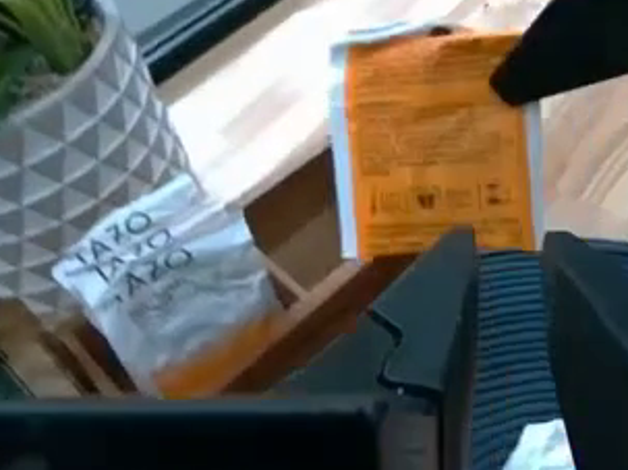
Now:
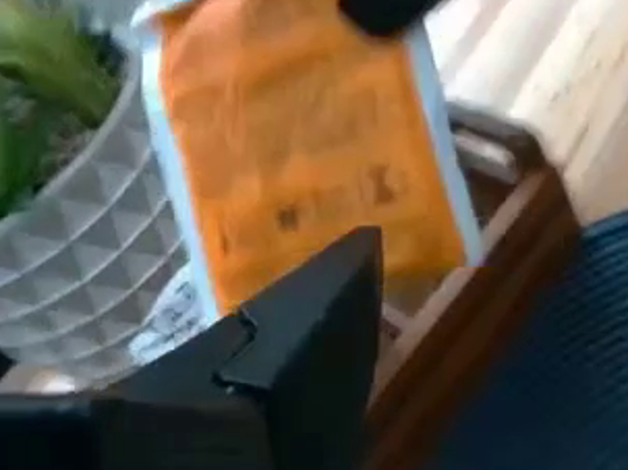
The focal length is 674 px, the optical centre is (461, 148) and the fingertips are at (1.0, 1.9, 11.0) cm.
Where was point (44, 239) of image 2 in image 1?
[1, 159]
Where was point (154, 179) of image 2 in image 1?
[108, 127]
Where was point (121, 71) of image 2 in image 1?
[93, 29]
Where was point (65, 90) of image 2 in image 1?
[46, 34]
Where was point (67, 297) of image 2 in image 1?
[2, 215]
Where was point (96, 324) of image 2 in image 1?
[20, 245]
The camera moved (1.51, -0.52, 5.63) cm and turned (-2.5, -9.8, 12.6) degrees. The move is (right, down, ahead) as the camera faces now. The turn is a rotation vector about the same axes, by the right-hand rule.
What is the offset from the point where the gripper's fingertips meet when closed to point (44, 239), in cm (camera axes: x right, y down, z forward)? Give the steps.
Same point in image 1: (1, 159)
Lens distortion: small
With the camera's turn undone = (1, 159) rotated by (2.5, 9.8, -12.6) degrees = (163, 209)
Parallax in x = 163 - 44 = 119 px
Pixels from centre = 163 - 461 = -298 px
Depth = (focal length × move right - pixels from centre × move ahead) / parallax = (674 × 1.51 - (-298) × 5.63) / 119 = (1017.74 - (-1677.74)) / 119 = 2695.48 / 119 = 22.7 cm
Right of the camera ≈ -14.2 cm
Down from the camera ≈ 3.1 cm
From the fingertips = (right, down, depth) - fingertips = (-14.2, 3.1, 22.7) - (1.0, 1.9, 11.0) = (-15.2, 1.2, 11.7) cm
If I closed now, would that point be between the fingertips? no
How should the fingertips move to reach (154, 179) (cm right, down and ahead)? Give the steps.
Same point in image 1: (108, 127)
Lens distortion: small
With the camera's turn undone = (108, 127) rotated by (2.5, 9.8, -12.6) degrees = (244, 160)
Parallax in x = 244 - 154 = 90 px
Pixels from centre = 244 - 461 = -217 px
Depth = (focal length × move right - pixels from centre × move ahead) / parallax = (674 × 1.51 - (-217) × 5.63) / 90 = (1017.74 - (-1221.71)) / 90 = 2239.45 / 90 = 24.9 cm
Right of the camera = (x - centre x) × depth / focal length = (154 - 461) × 24.9 / 674 = -11.3 cm
Down from the camera = (y - centre y) × depth / focal length = (179 - 148) × 24.9 / 674 = 1.1 cm
From the fingertips = (right, down, depth) - fingertips = (-11.3, 1.1, 24.9) - (1.0, 1.9, 11.0) = (-12.3, -0.8, 13.9) cm
If I closed now, would that point be between the fingertips? no
